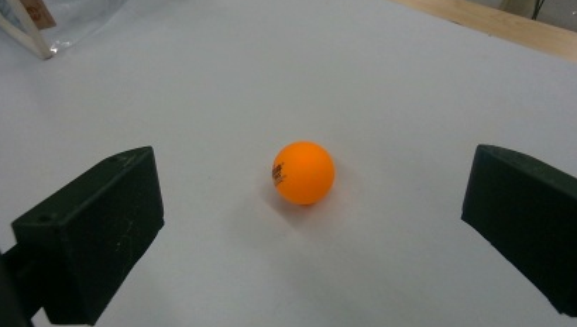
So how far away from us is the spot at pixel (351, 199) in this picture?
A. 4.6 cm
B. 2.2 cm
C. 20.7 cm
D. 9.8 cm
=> C. 20.7 cm
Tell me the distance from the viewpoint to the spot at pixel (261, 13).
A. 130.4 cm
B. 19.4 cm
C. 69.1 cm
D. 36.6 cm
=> D. 36.6 cm
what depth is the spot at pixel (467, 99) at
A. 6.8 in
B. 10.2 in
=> B. 10.2 in
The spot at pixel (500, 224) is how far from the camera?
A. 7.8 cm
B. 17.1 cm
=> A. 7.8 cm
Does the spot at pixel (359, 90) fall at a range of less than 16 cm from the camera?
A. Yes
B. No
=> B. No
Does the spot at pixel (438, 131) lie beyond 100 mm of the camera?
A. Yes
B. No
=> A. Yes
